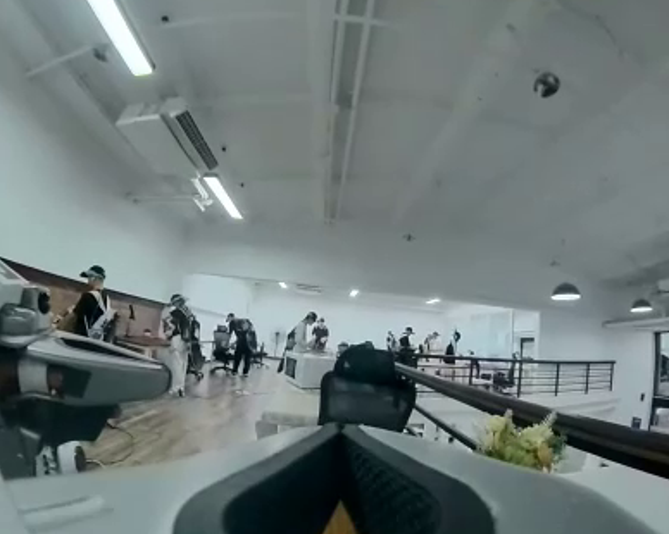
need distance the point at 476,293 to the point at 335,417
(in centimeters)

I'd say 417.5 centimeters.

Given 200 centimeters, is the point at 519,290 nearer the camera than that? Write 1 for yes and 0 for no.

0

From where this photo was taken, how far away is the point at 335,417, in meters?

Around 1.173 meters.

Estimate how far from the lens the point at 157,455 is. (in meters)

Close to 1.556 meters.

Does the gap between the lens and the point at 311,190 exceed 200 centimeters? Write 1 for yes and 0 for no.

1

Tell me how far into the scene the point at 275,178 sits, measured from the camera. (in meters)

The point at 275,178 sits about 3.753 meters away.

